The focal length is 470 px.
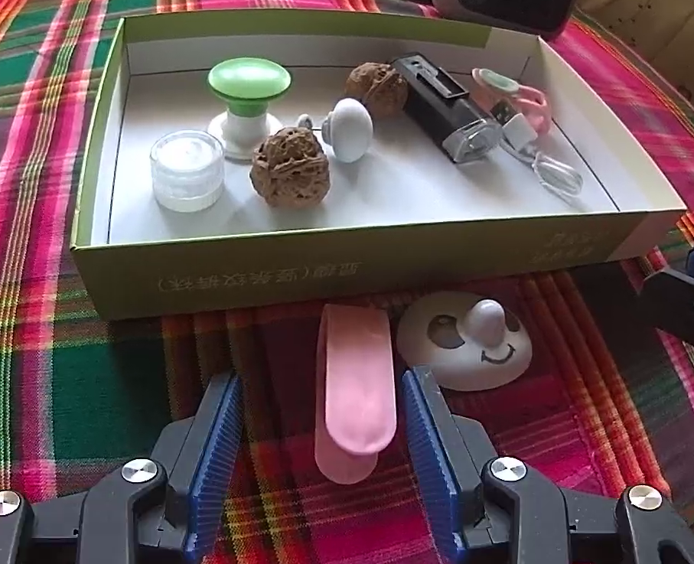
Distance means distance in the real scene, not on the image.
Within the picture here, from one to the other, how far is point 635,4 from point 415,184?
0.72 m

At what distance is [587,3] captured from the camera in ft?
1.70

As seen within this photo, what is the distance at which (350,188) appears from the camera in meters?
0.18

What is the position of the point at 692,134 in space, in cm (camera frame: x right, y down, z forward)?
(30.8, -12.4, 31.9)

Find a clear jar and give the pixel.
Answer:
[187,170]

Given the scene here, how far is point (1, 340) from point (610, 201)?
0.27 meters

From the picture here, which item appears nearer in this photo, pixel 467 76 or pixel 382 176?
pixel 382 176

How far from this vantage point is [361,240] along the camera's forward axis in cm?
12.9

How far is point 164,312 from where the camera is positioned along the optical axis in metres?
0.14

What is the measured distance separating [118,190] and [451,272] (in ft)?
0.41

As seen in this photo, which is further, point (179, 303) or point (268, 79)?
point (268, 79)

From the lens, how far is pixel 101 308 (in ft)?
0.41

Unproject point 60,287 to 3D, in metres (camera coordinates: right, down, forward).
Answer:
(-0.096, 0.003, 0.138)

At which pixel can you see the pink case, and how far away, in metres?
[353,398], 0.113 metres

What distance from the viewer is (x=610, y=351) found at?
167 millimetres

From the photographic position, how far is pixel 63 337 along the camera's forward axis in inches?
5.07

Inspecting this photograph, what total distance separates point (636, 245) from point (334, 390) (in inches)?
6.24

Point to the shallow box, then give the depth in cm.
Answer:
(360,268), 14.0 cm

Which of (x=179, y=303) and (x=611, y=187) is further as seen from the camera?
(x=611, y=187)

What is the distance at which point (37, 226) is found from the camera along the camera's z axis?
0.487 feet
